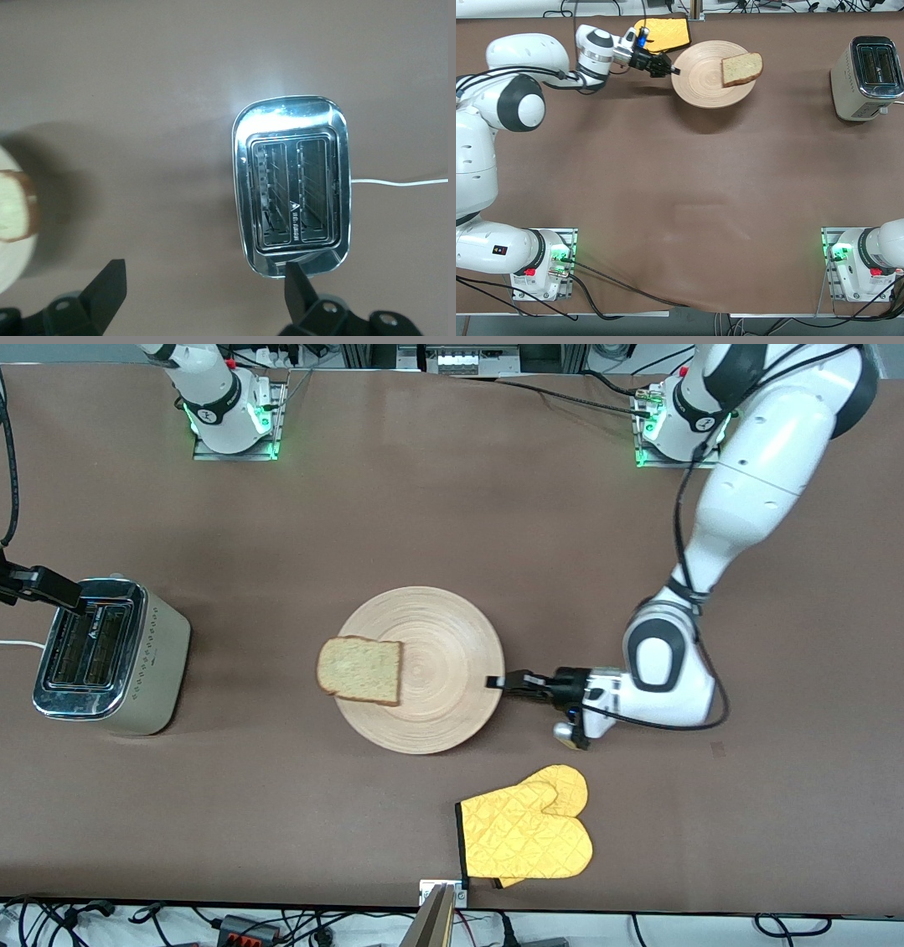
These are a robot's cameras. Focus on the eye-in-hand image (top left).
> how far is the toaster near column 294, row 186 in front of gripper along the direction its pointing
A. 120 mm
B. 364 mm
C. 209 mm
C
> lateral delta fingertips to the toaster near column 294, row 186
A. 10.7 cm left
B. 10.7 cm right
B
